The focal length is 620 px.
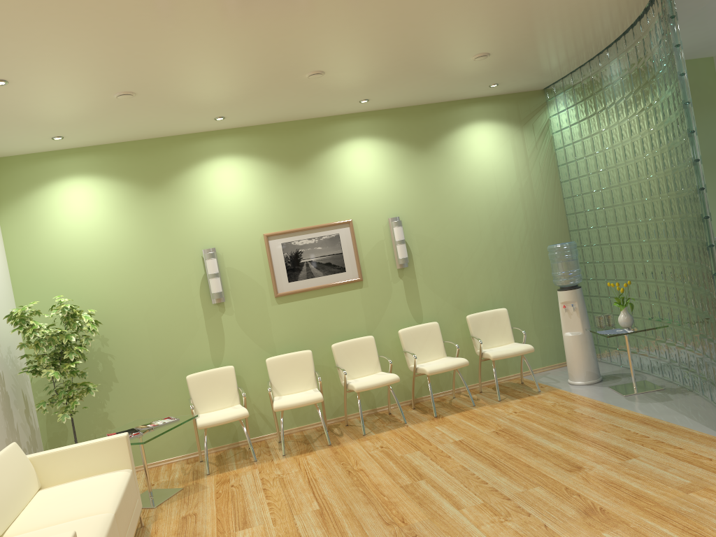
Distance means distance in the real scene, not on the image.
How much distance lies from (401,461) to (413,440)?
1.73 ft

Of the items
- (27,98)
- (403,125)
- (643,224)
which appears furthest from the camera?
(403,125)

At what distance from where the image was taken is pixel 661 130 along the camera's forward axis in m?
5.30

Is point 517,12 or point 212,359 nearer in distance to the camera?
point 517,12

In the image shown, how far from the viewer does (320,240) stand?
6.84 m

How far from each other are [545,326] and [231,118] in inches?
171

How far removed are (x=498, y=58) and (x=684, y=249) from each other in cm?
238

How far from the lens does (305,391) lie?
254 inches

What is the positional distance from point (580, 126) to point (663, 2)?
8.15 feet

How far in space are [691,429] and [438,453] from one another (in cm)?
196

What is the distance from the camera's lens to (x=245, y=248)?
6645 mm

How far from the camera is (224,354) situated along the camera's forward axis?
6.57 m

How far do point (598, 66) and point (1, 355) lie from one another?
635 centimetres

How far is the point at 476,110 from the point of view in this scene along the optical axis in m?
7.31

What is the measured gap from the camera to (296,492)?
494 centimetres

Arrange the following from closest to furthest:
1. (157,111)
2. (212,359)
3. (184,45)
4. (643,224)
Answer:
(184,45) → (157,111) → (643,224) → (212,359)

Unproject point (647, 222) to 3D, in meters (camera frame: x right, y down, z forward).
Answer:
(2.78, -0.44, 5.95)

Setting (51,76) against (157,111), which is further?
(157,111)

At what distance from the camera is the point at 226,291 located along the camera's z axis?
659 cm

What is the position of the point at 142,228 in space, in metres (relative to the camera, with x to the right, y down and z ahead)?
(-2.22, -0.42, 6.41)

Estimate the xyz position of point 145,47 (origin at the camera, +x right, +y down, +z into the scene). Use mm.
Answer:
(-1383, -1438, 4042)

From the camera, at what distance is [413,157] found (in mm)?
7117
